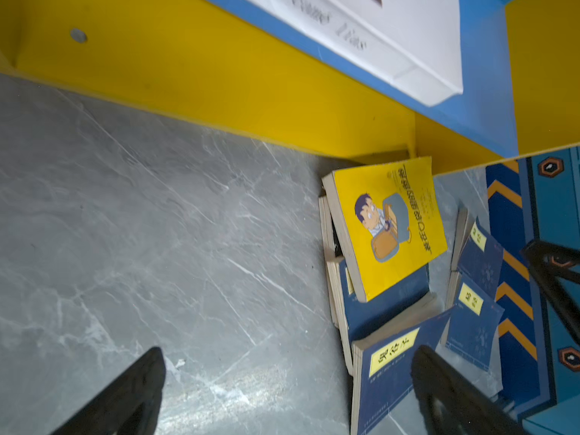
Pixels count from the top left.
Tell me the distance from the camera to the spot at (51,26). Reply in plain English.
The depth is 181 mm.

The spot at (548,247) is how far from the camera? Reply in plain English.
Approximately 205 mm.

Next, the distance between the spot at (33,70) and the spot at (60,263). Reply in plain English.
Somewhere around 127 mm.

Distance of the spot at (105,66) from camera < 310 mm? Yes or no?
Yes

